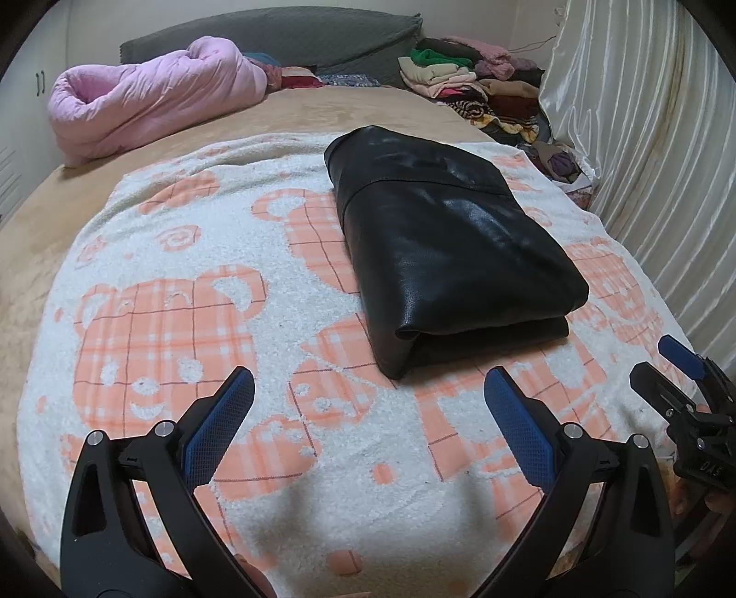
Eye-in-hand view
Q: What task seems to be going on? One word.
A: Folding
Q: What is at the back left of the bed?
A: A rolled-up pink duvet
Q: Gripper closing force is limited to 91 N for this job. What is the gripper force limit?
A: 91 N
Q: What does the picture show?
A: A folded black leather item lies on a white and orange bear-patterned blanket on a bed, with black and blue grippers in the foreground and bedding and clothes behind.
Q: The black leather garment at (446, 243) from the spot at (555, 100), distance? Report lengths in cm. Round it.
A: 193 centimetres
